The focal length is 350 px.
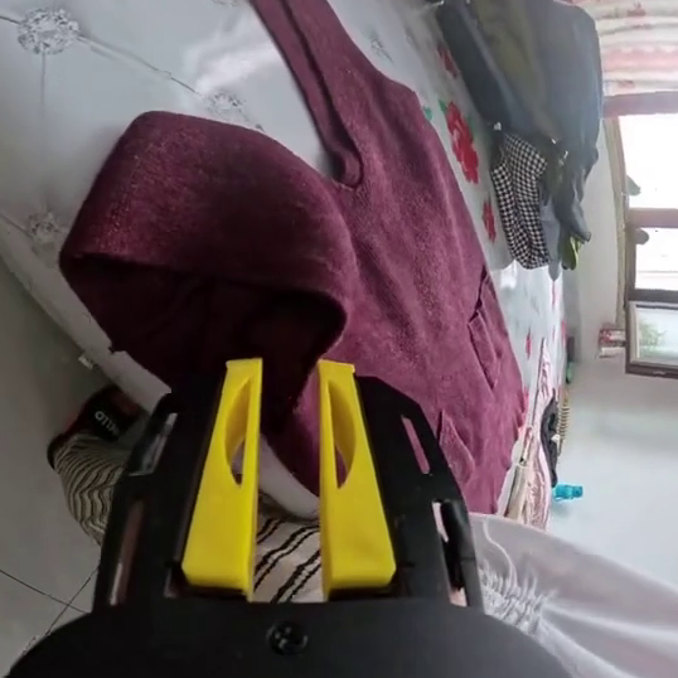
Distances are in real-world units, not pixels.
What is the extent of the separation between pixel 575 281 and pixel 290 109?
87.29 inches

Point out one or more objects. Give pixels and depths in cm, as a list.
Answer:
- burgundy vest skirt [393,252]: 32.2 cm

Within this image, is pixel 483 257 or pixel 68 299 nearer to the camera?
pixel 68 299

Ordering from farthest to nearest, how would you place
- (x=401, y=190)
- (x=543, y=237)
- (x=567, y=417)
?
(x=567, y=417) > (x=543, y=237) > (x=401, y=190)

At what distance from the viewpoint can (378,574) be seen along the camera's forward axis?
2.36 inches

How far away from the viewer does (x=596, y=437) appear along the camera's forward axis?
187.1 centimetres

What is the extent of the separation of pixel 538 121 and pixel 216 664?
79.5 centimetres

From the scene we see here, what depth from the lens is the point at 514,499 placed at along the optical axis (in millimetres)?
961

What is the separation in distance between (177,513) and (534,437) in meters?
1.293

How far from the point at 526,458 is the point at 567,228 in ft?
2.479

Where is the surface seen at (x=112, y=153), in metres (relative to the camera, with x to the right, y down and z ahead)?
(-0.106, -0.093, 0.136)

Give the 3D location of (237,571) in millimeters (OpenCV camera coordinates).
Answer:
(-18, 44, 56)

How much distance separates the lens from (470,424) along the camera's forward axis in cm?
49.9

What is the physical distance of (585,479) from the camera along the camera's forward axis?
1738mm

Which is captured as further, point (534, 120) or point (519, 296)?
point (519, 296)

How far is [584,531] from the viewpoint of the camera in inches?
60.62

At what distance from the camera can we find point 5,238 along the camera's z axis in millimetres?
133

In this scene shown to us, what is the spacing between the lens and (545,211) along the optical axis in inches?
24.57
